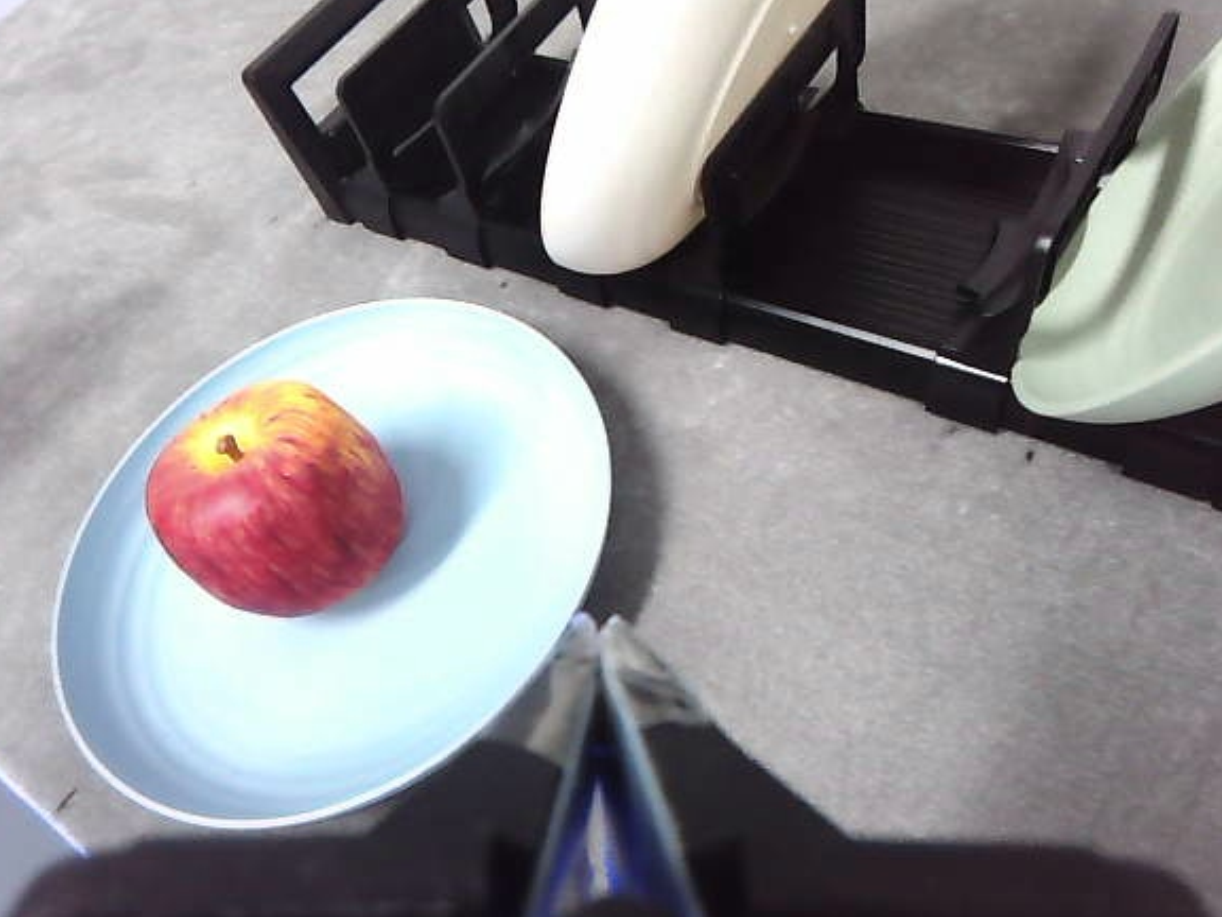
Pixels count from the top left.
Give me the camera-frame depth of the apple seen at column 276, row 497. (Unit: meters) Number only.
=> 0.278
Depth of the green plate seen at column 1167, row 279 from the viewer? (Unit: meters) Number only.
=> 0.281
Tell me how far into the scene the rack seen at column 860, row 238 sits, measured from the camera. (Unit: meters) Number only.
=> 0.359
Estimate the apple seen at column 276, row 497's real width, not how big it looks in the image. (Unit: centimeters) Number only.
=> 6.9
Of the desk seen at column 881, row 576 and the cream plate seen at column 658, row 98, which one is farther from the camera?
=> desk
